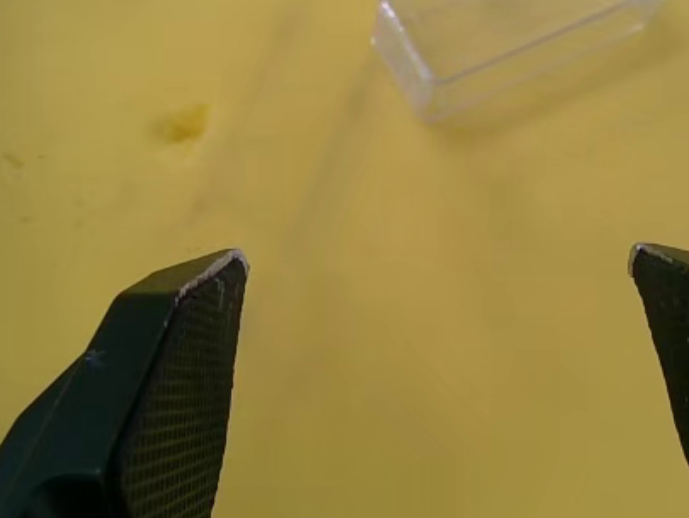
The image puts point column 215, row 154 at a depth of 7.8 inches.
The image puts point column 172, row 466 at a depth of 2.8 inches.
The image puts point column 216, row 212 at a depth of 7.6 inches.
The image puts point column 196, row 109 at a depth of 8.0 inches.
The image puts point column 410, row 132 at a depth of 7.9 inches.
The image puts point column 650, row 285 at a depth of 3.8 inches.
